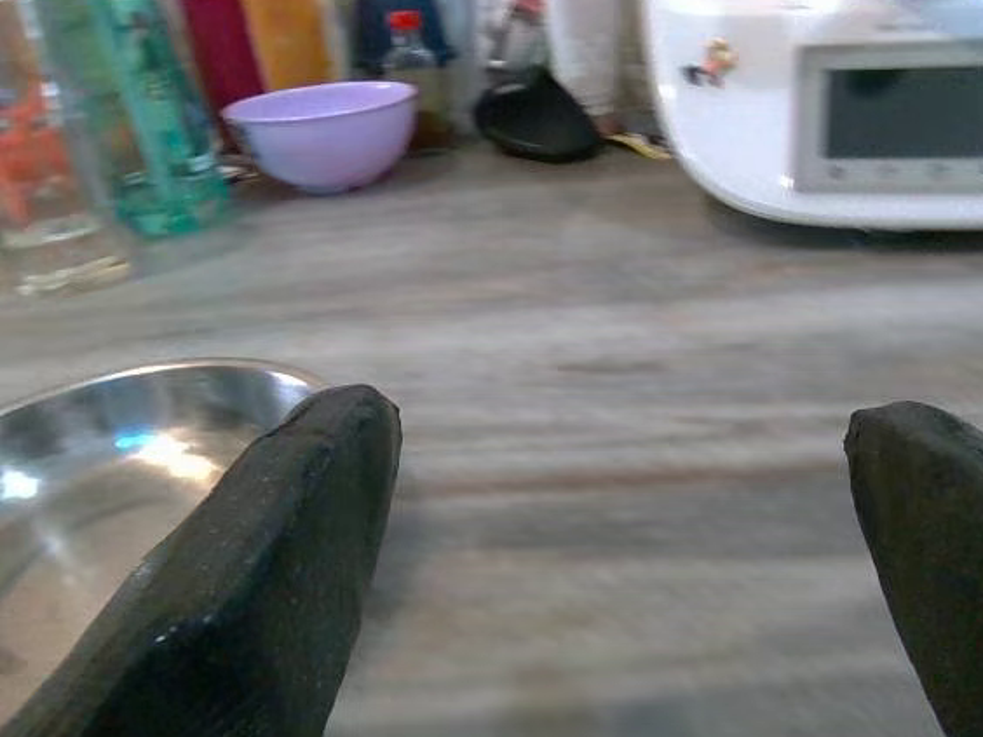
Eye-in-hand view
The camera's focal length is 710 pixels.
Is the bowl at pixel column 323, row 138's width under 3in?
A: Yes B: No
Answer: B
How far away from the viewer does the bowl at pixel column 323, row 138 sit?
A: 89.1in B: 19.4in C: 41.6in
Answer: B
